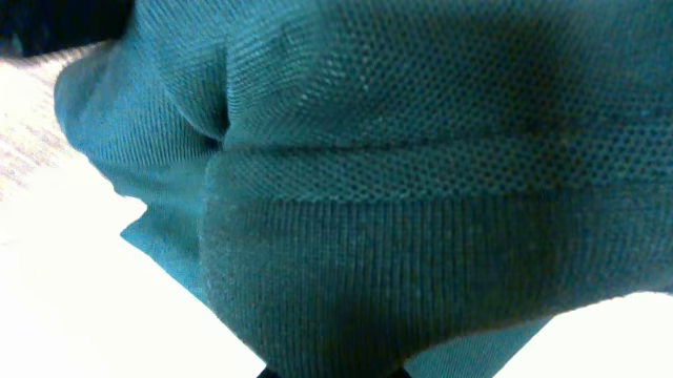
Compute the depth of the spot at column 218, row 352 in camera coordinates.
The spot at column 218, row 352 sits about 17.3 cm away.
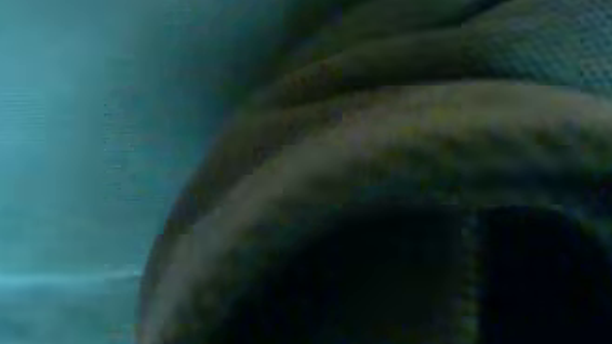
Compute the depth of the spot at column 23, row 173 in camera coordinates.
The spot at column 23, row 173 sits about 12.9 cm away.
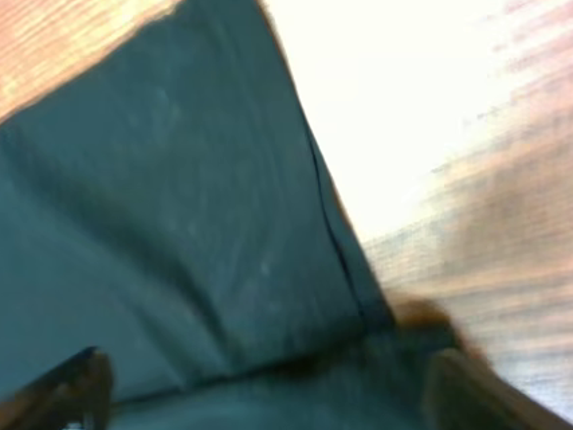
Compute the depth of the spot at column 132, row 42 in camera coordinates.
The spot at column 132, row 42 sits about 19.1 cm away.
